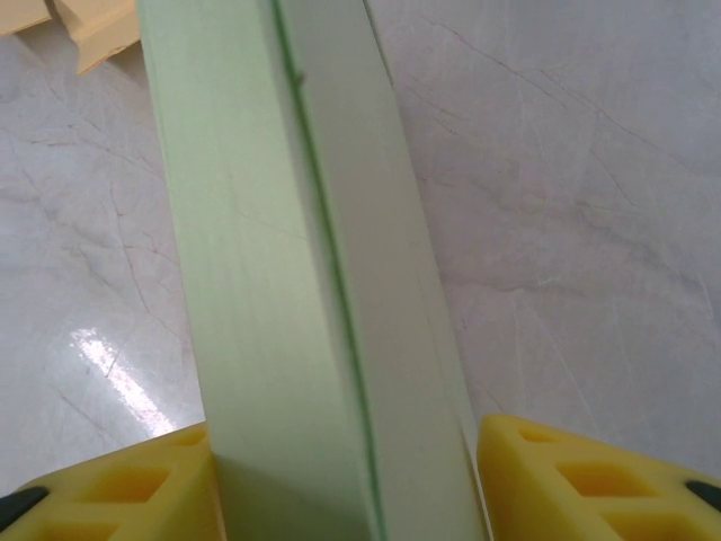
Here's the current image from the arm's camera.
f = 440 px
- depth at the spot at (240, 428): 7.0 cm
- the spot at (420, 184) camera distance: 18.1 cm
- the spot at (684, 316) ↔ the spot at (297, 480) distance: 16.6 cm
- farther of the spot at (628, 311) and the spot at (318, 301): the spot at (628, 311)
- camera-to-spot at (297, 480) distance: 6.6 cm
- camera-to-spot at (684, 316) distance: 16.5 cm
